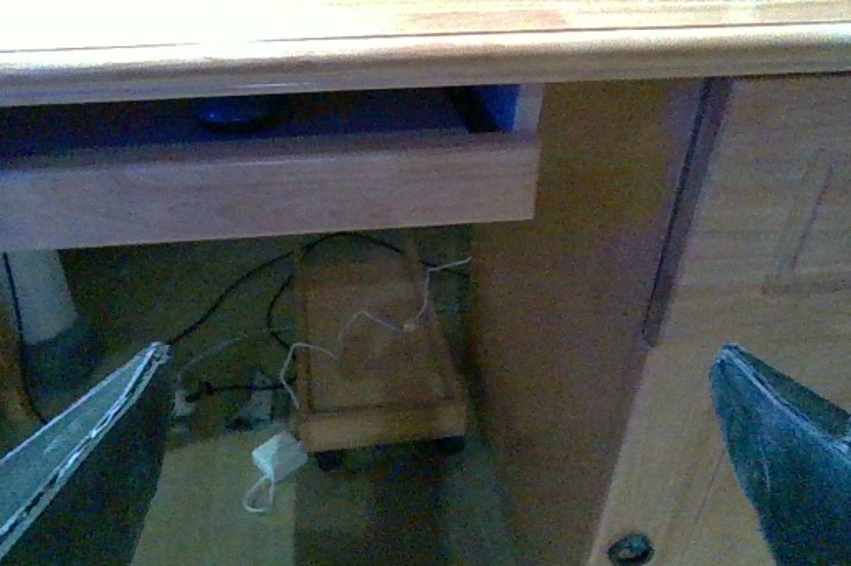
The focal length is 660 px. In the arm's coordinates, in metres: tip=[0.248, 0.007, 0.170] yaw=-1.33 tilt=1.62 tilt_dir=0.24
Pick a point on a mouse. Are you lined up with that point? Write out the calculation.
Mouse: pixel (232, 116)
Where the gripper would land if lowered vertically: (434, 473)
Error right in the picture ≈ -0.090 m
Error up in the picture ≈ 0.259 m
Picture right, in the arm's axes = (cos(yaw), sin(yaw)) = (cos(-1.33), sin(-1.33)) = (0.238, -0.971)
Picture up, in the arm's axes = (-sin(yaw), cos(yaw)) = (0.971, 0.238)
Move = error right · picture right + error up · picture up = -0.090 · (0.238, -0.971) + 0.259 · (0.971, 0.238) = (0.230, 0.149) m
New position = tip + move = (0.248, 0.007) + (0.230, 0.149) = (0.478, 0.156) m
Length of the move = √(0.230² + 0.149²) = 0.274 m
Lined up (within 0.02 m)? 0.274 ≥ 0.02, so no
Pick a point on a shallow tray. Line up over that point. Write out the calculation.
Shallow tray: pixel (187, 190)
Where the gripper would land if lowered vertically: (434, 473)
Error right in the picture ≈ -0.114 m
Error up in the picture ≈ 0.237 m
Picture right, in the arm's axes = (cos(yaw), sin(yaw)) = (cos(-1.33), sin(-1.33)) = (0.238, -0.971)
Picture up, in the arm's axes = (-sin(yaw), cos(yaw)) = (0.971, 0.238)
Move = error right · picture right + error up · picture up = -0.114 · (0.238, -0.971) + 0.237 · (0.971, 0.238) = (0.203, 0.167) m
New position = tip + move = (0.248, 0.007) + (0.203, 0.167) = (0.451, 0.174) m
Length of the move = √(0.203² + 0.167²) = 0.263 m
Lined up already (within 0.02 m)? 0.263 ≥ 0.02, so no
